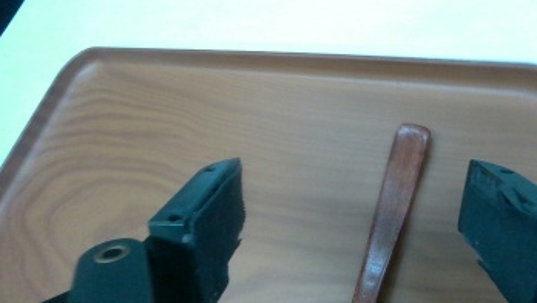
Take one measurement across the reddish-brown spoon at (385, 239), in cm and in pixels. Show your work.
Real span ≈ 1.2 cm
Opposite edges: (369, 235), (396, 243)
Span in pixels = √((396 − 369)² + (243 − 235)²) = 28 px
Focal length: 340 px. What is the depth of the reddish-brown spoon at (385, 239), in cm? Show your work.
Depth = focal length × real span ÷ span in pixels = 340 × 1.2 ÷ 28 = 14.6 cm
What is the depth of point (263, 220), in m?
0.175
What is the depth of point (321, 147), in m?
0.178
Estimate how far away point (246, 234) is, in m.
0.176
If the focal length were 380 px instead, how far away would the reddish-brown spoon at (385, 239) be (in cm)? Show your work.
Depth = focal length × real span ÷ span in pixels = 380 × 1.2 ÷ 28 = 16.3 cm
